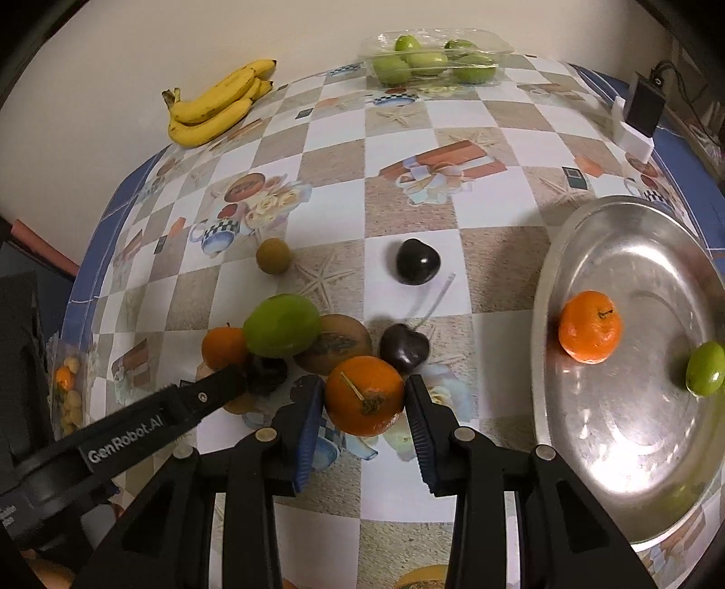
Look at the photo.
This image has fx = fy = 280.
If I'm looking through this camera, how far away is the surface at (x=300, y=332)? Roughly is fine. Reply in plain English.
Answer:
The distance between the lens and the surface at (x=300, y=332) is 150 millimetres.
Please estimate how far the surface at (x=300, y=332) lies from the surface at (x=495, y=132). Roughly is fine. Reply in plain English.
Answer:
Measured in 3D, the distance from the surface at (x=300, y=332) to the surface at (x=495, y=132) is 249 millimetres.
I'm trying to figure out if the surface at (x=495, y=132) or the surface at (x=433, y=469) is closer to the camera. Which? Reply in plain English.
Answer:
The nearer to the camera, of the surface at (x=495, y=132) and the surface at (x=433, y=469), is the surface at (x=433, y=469).
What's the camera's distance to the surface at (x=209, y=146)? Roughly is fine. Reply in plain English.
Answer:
In this image, the depth of the surface at (x=209, y=146) is roughly 341 millimetres.
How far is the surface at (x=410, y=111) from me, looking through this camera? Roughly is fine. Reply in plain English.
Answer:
Relative to the camera, the surface at (x=410, y=111) sits at a depth of 236 millimetres.
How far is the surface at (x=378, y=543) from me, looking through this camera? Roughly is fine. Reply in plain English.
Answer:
In camera coordinates, the surface at (x=378, y=543) has a depth of 123 millimetres.
